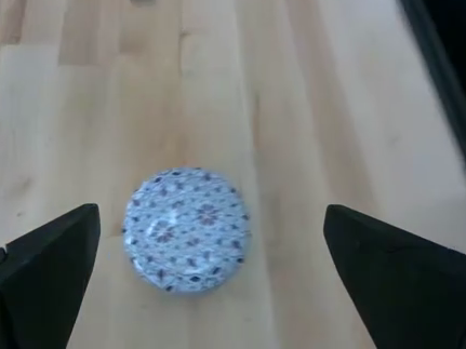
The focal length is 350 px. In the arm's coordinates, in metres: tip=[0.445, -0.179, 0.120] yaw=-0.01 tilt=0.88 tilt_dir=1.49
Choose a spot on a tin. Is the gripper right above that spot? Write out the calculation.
Tin: at (185, 228)
Where the gripper would land: (194, 262)
Gap right in the image ~ -0.004 m
Gap up in the image ~ 0.015 m
Image right, in the arm's axes = (cos(yaw), sin(yaw)) = (cos(-0.01), sin(-0.01)) = (1.000, -0.010)
Image up, in the arm's axes = (-sin(yaw), cos(yaw)) = (0.010, 1.000)
Move = gap right * image right + gap up * image up = -0.004 * (1.000, -0.010) + 0.015 * (0.010, 1.000) = (-0.004, 0.015) m
Target = tip + move = (0.445, -0.179) + (-0.004, 0.015) = (0.441, -0.164) m
Distance to move = sqrt((-0.004)**2 + 0.015**2) = 0.016 m
Lined up (within 0.02 m)? 0.016 < 0.02, so yes
